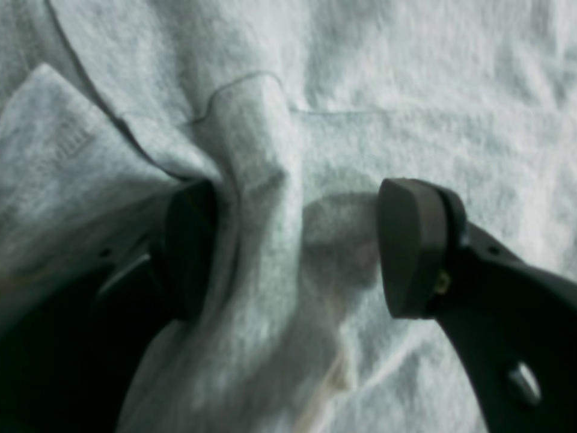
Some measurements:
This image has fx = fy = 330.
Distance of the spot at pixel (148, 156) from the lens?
around 10.0 cm
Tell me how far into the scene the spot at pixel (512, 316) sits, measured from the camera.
around 6.4 cm
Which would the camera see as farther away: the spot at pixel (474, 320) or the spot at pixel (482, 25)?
the spot at pixel (482, 25)
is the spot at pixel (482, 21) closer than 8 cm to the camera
no
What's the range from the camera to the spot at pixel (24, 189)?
around 9.4 cm
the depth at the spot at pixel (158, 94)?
around 10.5 cm
